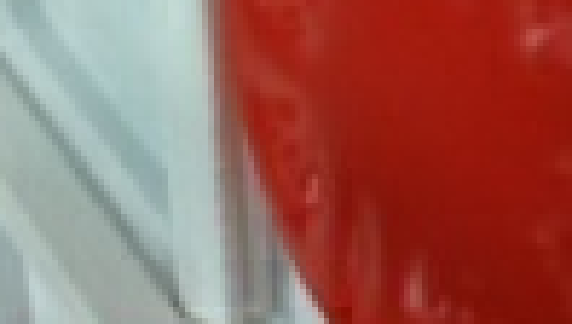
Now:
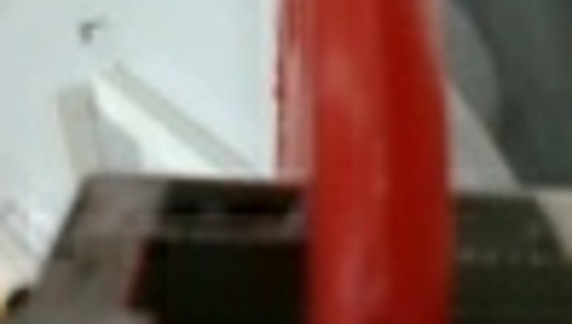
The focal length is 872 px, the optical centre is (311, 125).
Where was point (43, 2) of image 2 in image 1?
out of view
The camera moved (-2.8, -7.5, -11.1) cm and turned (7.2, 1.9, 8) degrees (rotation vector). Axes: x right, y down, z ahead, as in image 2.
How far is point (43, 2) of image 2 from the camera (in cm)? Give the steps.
Same point in image 1: out of view, so can't triangulate
Estimated depth ≈ 25.6 cm
